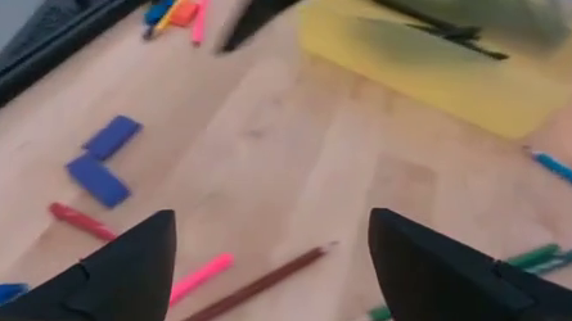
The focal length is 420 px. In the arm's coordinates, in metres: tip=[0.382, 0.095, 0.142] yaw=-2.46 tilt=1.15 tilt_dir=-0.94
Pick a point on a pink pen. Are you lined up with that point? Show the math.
Pink pen: pixel (203, 275)
Going straight down, the gripper lands: below the image
Offset right in the image: about -0.016 m
Offset up in the image: about 0.067 m
Image right, in the arm's axes = (cos(yaw), sin(yaw)) = (cos(-2.46), sin(-2.46)) = (-0.777, -0.630)
Image up, in the arm's axes = (-sin(yaw), cos(yaw)) = (0.630, -0.777)
Move = offset right * image right + offset up * image up = -0.016 * (-0.777, -0.630) + 0.067 * (0.630, -0.777) = (0.055, -0.042) m
Target = tip + move = (0.382, 0.095) + (0.055, -0.042) = (0.437, 0.053) m
Distance to move = sqrt(0.055^2 + (-0.042)^2) = 0.069 m
Lined up (within 0.02 m)? 0.069 >= 0.02, so no
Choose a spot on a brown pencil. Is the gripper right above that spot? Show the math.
Brown pencil: pixel (247, 289)
Going straight down, the gripper lands: below the image
Offset right in the image: about 0.011 m
Offset up in the image: about 0.061 m
Image right, in the arm's axes = (cos(yaw), sin(yaw)) = (cos(-2.46), sin(-2.46)) = (-0.777, -0.630)
Image up, in the arm's axes = (-sin(yaw), cos(yaw)) = (0.630, -0.777)
Move = offset right * image right + offset up * image up = 0.011 * (-0.777, -0.630) + 0.061 * (0.630, -0.777) = (0.030, -0.054) m
Target = tip + move = (0.382, 0.095) + (0.030, -0.054) = (0.412, 0.041) m
Distance to move = sqrt(0.030^2 + (-0.054)^2) = 0.062 m
Lined up (within 0.02 m)? 0.062 >= 0.02, so no
